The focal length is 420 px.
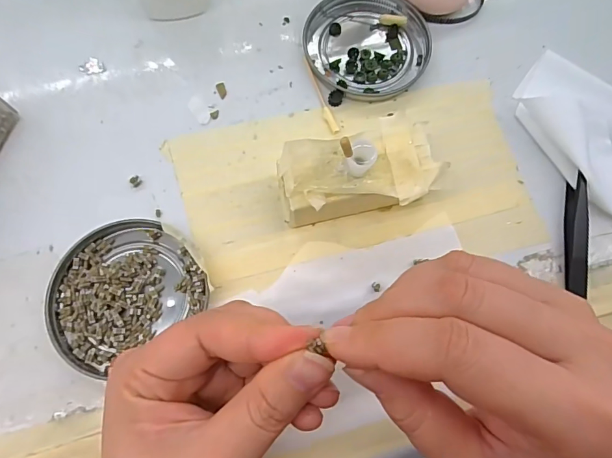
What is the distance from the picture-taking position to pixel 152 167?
25.2 centimetres

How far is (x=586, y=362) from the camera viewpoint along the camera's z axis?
0.395 ft

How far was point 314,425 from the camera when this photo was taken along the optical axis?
0.507 ft

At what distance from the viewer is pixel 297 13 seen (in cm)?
27.8

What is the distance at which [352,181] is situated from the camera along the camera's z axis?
8.43 inches

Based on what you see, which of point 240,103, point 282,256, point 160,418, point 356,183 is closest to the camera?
point 160,418

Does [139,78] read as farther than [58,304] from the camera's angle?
Yes

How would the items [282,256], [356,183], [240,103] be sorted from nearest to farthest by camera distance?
[356,183] → [282,256] → [240,103]

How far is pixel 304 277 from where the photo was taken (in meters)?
0.234

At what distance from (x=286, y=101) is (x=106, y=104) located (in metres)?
0.110

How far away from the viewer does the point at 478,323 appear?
5.01 inches

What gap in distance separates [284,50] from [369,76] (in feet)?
0.189

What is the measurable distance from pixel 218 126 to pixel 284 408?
173mm

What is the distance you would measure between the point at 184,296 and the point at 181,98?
0.396ft

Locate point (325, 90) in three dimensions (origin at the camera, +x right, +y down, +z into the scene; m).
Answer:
(0.012, -0.086, 0.262)

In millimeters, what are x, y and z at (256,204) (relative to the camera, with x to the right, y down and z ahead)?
(-28, -15, 245)

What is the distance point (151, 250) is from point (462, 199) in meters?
0.178

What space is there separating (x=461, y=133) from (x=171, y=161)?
0.176 metres

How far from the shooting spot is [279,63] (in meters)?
0.269

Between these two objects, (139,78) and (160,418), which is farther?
(139,78)

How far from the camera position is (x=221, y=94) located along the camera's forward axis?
26.4 cm

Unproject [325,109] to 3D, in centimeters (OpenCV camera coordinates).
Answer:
(1.2, -7.3, 25.9)

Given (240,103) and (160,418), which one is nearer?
(160,418)
